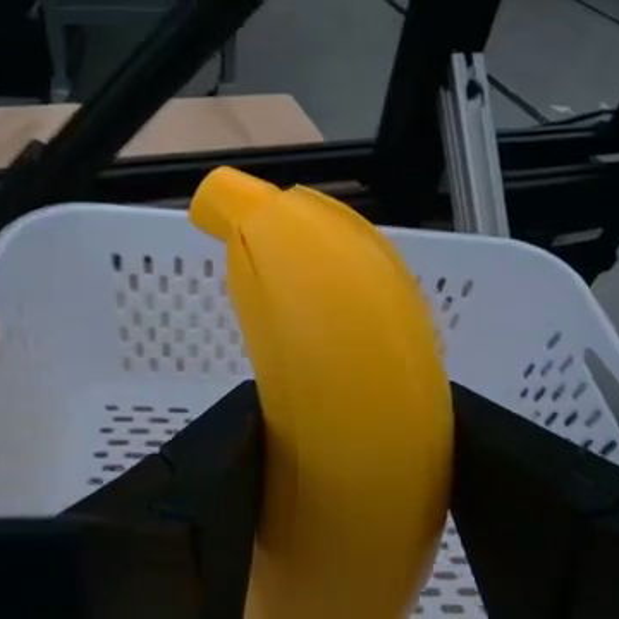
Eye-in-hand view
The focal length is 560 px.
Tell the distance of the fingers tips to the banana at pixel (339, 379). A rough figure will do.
That's about 0.03 metres.
